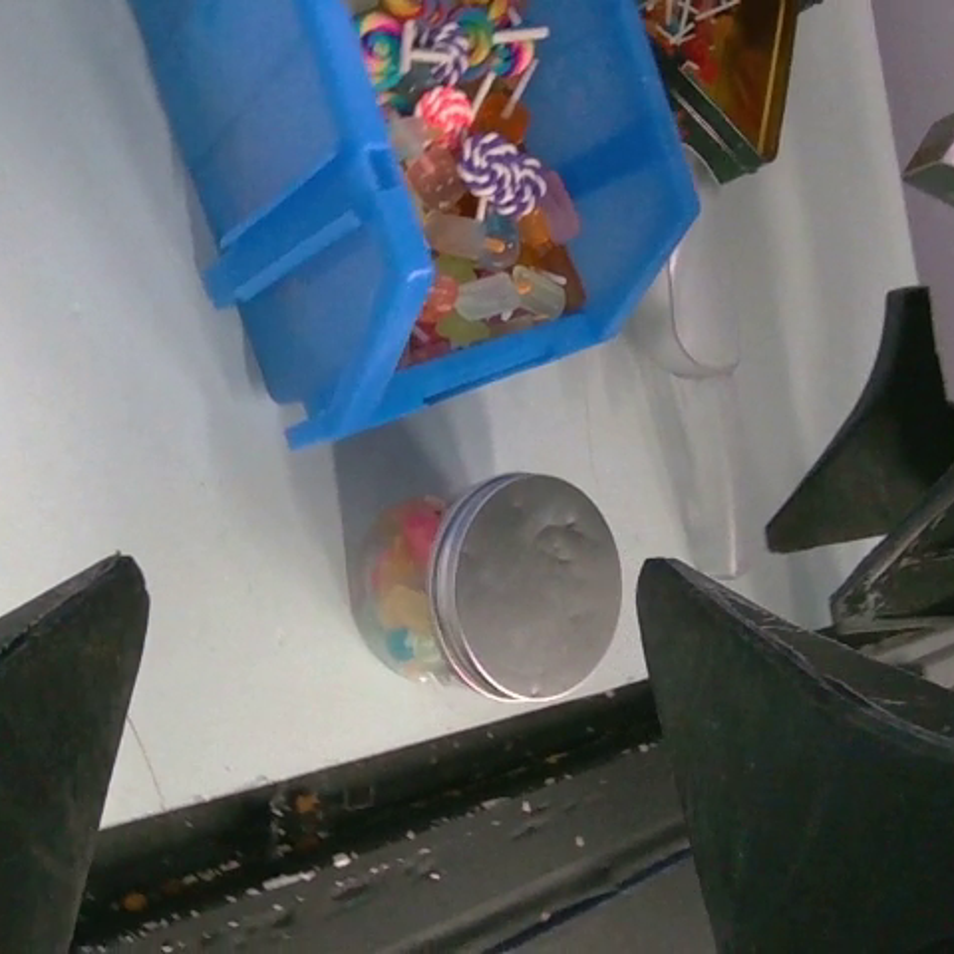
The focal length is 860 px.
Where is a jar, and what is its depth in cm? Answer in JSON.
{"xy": [487, 581], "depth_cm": 29.7}
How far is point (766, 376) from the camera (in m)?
0.54
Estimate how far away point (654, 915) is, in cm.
41.0
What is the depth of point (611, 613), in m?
0.33
